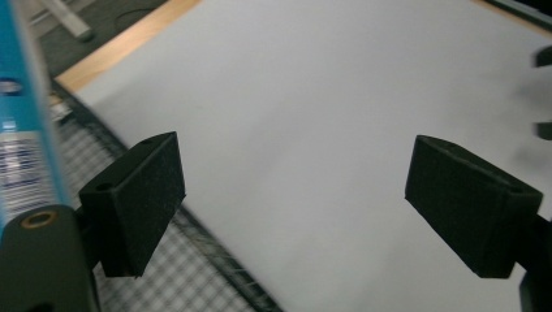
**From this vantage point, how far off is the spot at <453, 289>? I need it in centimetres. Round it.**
24 centimetres

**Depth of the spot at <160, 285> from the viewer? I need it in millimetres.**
248 millimetres

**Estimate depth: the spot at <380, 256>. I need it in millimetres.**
256 millimetres

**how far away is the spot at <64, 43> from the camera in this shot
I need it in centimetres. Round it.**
124 centimetres

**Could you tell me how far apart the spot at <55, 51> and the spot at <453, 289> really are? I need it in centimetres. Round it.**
159 centimetres

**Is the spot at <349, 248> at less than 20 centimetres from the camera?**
No

